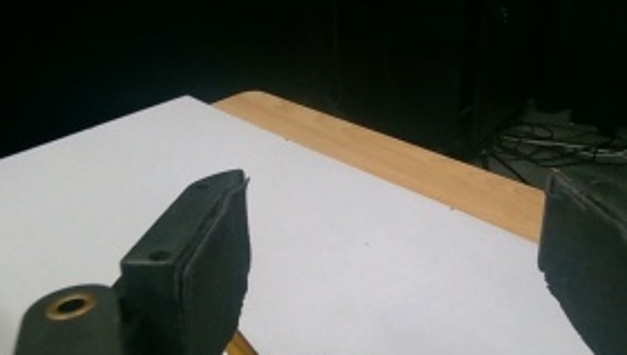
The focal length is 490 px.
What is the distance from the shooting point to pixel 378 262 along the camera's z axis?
13.27 inches

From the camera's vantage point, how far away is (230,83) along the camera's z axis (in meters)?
1.322

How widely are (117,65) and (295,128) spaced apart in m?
0.662

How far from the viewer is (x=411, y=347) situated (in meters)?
0.274

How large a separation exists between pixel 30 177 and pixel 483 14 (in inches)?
49.28

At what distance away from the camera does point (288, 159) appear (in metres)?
0.474

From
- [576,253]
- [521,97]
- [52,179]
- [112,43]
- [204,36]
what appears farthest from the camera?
[521,97]

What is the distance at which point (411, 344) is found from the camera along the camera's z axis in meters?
0.275

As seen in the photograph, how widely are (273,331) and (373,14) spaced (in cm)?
136.7

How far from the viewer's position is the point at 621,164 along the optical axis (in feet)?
5.409

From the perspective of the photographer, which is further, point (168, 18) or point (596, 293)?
point (168, 18)

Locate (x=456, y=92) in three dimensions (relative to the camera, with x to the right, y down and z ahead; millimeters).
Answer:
(456, -271, 1516)

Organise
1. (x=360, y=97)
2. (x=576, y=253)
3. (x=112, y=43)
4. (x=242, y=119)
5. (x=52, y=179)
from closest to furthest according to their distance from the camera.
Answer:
(x=576, y=253) → (x=52, y=179) → (x=242, y=119) → (x=112, y=43) → (x=360, y=97)

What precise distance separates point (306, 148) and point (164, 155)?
14.4 centimetres

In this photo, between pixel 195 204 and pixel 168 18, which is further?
pixel 168 18

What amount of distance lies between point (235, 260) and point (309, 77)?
4.784 feet

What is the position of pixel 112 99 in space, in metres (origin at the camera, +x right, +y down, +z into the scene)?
(-0.431, -0.169, 1.078)

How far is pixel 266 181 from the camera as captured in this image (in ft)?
1.443

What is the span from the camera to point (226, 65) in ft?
4.249

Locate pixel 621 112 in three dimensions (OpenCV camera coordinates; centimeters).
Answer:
(116.6, -24.5, 174.3)

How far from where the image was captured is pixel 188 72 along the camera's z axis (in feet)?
3.970
